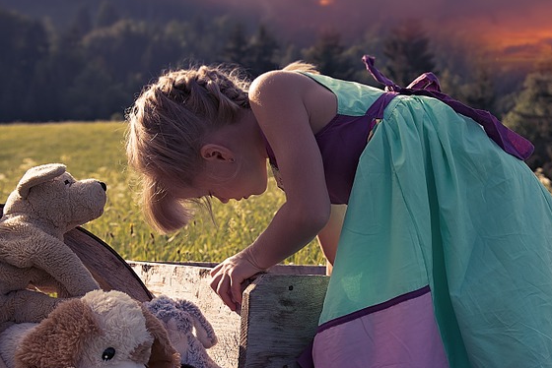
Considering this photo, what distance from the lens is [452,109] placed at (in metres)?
2.80

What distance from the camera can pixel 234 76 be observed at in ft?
9.53

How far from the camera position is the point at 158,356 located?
7.18ft

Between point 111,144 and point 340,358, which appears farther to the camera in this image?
point 111,144

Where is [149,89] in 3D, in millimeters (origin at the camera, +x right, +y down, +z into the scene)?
(-362, -274, 2746)

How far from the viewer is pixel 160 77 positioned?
2768 millimetres

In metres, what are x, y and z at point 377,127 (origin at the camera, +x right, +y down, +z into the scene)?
(0.30, -0.17, 2.65)

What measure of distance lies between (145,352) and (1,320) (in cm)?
39

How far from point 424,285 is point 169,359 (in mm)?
708

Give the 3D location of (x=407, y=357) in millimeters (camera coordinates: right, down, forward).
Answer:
(350, 465, 2376)

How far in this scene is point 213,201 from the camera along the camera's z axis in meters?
6.48

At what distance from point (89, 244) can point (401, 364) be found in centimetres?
100

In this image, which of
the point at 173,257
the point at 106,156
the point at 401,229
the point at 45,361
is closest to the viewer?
the point at 45,361

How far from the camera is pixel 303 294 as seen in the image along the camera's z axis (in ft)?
8.09

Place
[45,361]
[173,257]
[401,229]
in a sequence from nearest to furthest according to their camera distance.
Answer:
1. [45,361]
2. [401,229]
3. [173,257]

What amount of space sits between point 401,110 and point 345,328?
715mm

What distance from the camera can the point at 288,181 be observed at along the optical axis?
2.55 m

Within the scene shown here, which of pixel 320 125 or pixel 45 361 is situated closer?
pixel 45 361

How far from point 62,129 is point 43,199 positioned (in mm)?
31450

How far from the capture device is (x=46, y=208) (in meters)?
2.43

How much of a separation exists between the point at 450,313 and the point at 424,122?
578 mm

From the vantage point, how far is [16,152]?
26.5m

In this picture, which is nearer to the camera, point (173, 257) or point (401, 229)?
point (401, 229)
